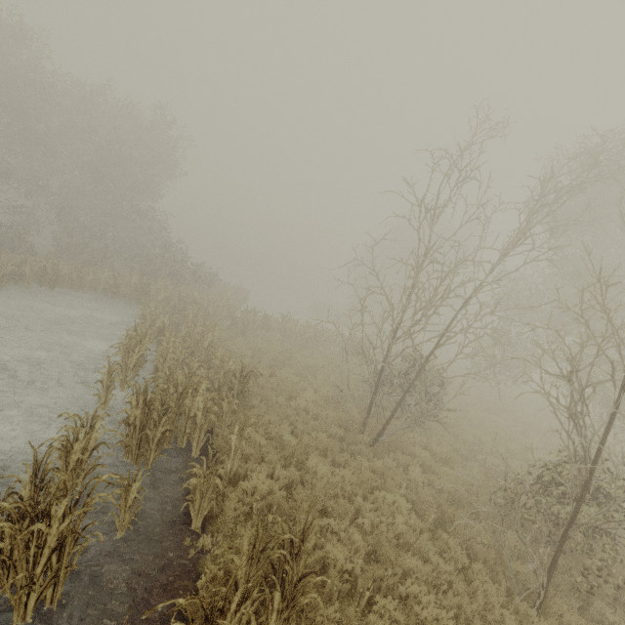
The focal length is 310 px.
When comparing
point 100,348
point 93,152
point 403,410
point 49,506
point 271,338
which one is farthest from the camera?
point 93,152

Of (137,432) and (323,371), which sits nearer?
(137,432)

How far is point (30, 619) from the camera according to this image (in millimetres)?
3900

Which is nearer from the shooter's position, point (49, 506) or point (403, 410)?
point (49, 506)

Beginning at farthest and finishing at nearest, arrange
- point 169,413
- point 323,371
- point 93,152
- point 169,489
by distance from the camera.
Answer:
point 93,152, point 323,371, point 169,413, point 169,489

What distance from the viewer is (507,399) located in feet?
70.1

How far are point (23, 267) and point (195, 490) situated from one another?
20.4 m

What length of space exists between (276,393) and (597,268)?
64.2 feet

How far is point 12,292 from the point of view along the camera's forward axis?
1628 centimetres

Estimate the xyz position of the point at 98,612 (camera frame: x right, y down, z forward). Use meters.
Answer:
(-2.84, 3.98, 4.14)

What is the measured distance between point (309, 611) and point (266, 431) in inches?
180

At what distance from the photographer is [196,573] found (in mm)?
4961

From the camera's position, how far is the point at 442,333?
32.9 ft

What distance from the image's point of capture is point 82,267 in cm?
1980

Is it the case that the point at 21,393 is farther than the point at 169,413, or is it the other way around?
the point at 21,393

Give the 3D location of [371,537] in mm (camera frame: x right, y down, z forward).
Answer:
(1196, 4558, 6328)

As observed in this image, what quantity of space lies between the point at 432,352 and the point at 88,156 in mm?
28697

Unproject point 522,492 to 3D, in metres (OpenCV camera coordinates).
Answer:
(3.81, 3.26, 5.66)

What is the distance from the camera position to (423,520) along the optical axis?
303 inches

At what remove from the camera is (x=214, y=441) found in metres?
8.12

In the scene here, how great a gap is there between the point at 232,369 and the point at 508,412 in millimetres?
17406
